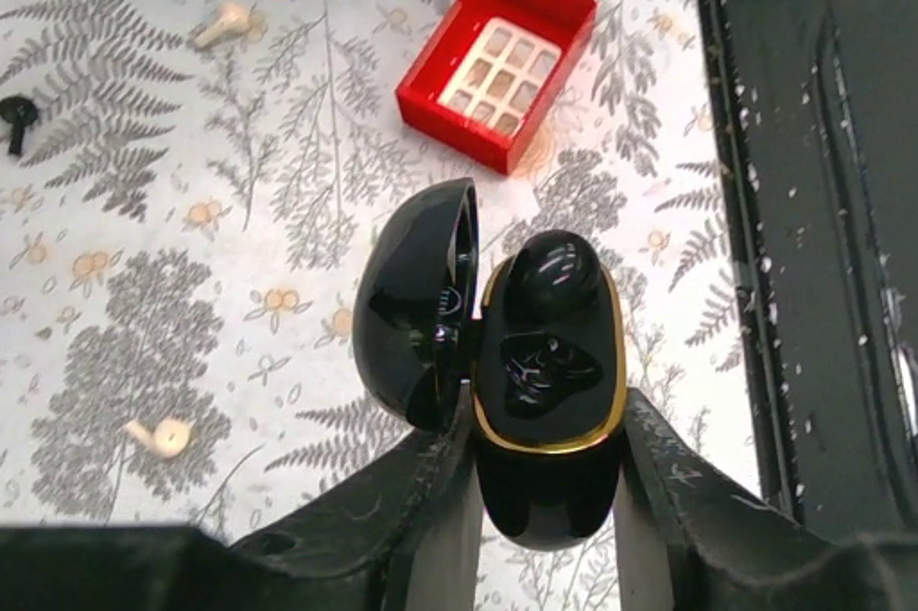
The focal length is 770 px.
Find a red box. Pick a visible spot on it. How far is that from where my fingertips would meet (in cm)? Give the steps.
Where the fingertips would meet: at (548, 404), depth: about 14.9 cm
Red box: at (484, 70), depth: about 41.6 cm
Forward = object depth - fingertip depth = 41.6 - 14.9 = 26.7 cm
Right of the fingertips: about -3.8 cm
Down from the fingertips: about -14.7 cm
Straight-line distance = sqrt(forward^2 + right^2 + down^2) = sqrt(26.7^2 + (-3.8)^2 + (-14.7)^2) = 30.7 cm
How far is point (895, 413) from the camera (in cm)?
38.0
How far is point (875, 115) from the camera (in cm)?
42.0
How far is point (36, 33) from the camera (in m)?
0.408
